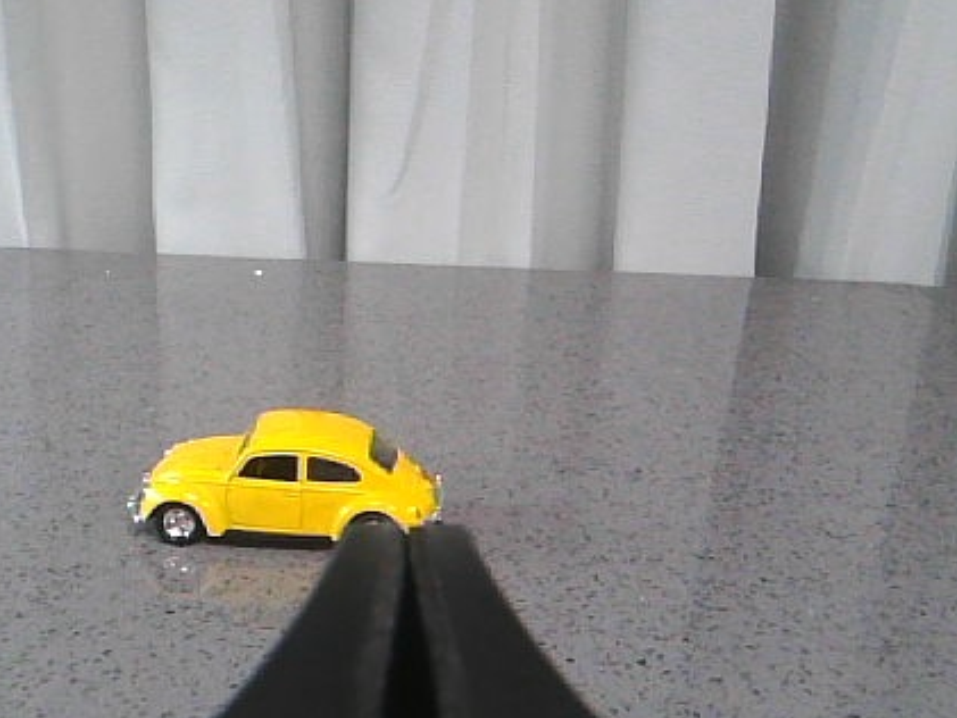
Prompt: With the gripper opened to 1 inch, will the yellow beetle fit between the fingers? (yes/no)
Response: no

Prompt: Measure longest side of the yellow beetle.
Response: 3.9 inches

